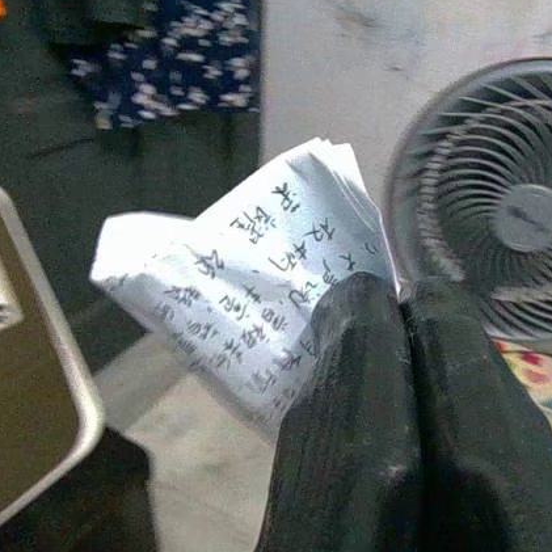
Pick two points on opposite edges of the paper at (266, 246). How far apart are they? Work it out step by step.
Real size ≈ 5.2 cm
Edge pixels: (172, 347), (353, 154)
Size in the image = sqrt((353 - 172)^2 + (347 - 154)^2) = 265 px
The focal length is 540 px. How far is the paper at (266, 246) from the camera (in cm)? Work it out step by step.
Depth = focal length * real size / size in the image = 540 * 5.2 / 265 = 10.6 cm
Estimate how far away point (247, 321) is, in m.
0.10
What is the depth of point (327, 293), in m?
0.10
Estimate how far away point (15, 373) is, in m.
0.34
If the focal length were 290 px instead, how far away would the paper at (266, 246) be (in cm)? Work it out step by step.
Depth = focal length * real size / size in the image = 290 * 5.2 / 265 = 5.7 cm
